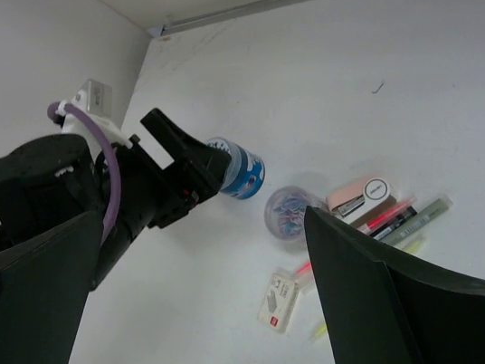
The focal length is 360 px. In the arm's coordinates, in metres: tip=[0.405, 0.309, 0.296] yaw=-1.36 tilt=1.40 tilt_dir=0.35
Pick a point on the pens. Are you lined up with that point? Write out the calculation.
Pens: pixel (396, 218)
Spot straight below the gripper: (393, 291)
Error right in the image ≈ 0.020 m
Error up in the image ≈ 0.064 m
Image right, in the arm's axes = (cos(yaw), sin(yaw)) = (cos(-1.36), sin(-1.36)) = (0.209, -0.978)
Image up, in the arm's axes = (-sin(yaw), cos(yaw)) = (0.978, 0.209)
Move = error right × image right + error up × image up = 0.020 × (0.209, -0.978) + 0.064 × (0.978, 0.209) = (0.067, -0.006) m
Goal = tip + move = (0.405, 0.309) + (0.067, -0.006) = (0.472, 0.303) m
Distance to move = √(0.067² + (-0.006)²) = 0.067 m
Lined up (within 0.02 m)? 0.067 ≥ 0.02, so no
